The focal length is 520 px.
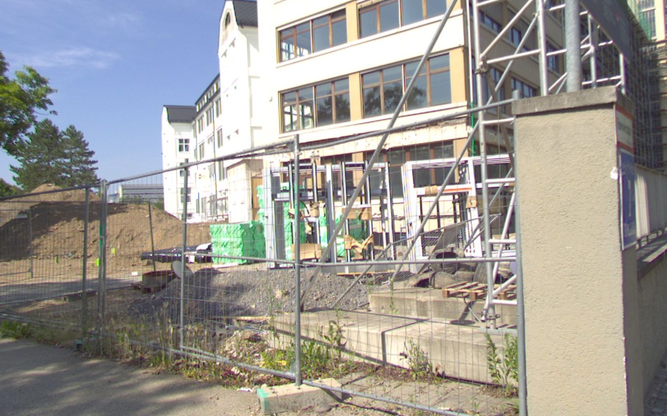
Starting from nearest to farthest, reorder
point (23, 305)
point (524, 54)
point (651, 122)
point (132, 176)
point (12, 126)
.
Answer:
point (524, 54), point (132, 176), point (23, 305), point (12, 126), point (651, 122)

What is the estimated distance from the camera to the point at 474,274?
7.26 m

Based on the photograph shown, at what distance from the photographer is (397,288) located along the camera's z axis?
34.7 feet

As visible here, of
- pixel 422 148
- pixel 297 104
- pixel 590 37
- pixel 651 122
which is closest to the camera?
pixel 590 37

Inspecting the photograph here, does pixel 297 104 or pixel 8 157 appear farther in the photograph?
pixel 297 104

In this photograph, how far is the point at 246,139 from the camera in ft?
142

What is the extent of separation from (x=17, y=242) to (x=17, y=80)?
7.41m

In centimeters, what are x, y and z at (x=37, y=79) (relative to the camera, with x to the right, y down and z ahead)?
(-1420, -602, 2447)

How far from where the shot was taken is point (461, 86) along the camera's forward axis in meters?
24.6

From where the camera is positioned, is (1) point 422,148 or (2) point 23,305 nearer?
(2) point 23,305

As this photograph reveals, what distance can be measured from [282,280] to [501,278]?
136 inches

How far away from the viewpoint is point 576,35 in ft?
9.61

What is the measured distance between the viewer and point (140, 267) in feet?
58.5

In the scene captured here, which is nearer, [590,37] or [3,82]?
[590,37]

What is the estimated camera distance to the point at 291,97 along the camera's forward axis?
3238cm

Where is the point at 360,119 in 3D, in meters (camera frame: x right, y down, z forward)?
(1.43, -4.61, 27.99)

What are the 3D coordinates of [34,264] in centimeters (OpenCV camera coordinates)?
(-1152, 211, 1979)

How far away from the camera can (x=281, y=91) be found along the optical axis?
103ft

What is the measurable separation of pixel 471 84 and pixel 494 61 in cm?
2131

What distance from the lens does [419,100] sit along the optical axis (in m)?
35.8

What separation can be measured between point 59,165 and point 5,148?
59.6 m

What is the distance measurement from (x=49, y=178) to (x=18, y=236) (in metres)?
60.5

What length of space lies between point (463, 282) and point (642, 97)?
70.2 m
